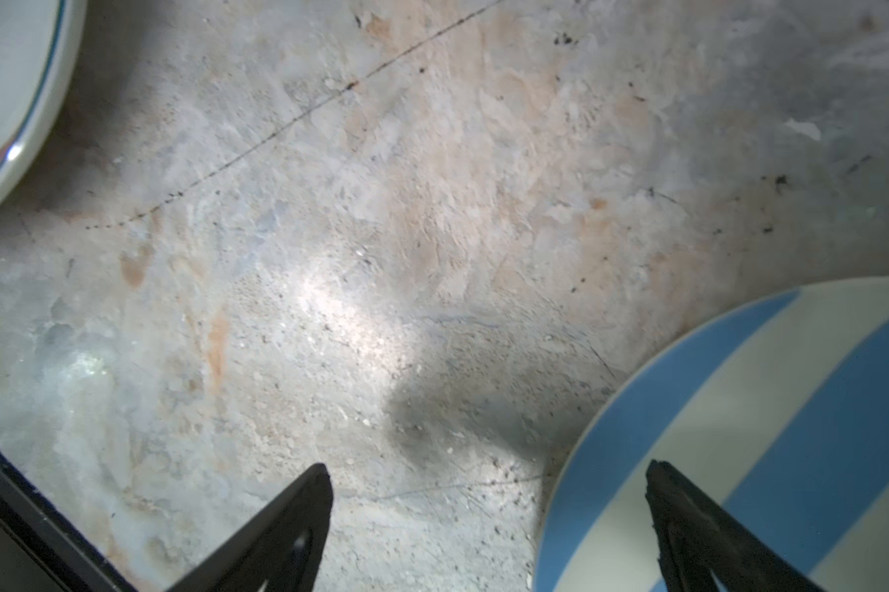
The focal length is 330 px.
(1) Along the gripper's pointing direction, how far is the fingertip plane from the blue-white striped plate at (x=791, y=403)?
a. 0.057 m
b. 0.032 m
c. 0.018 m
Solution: c. 0.018 m
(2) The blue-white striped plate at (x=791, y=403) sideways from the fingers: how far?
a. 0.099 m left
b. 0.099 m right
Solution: b. 0.099 m right
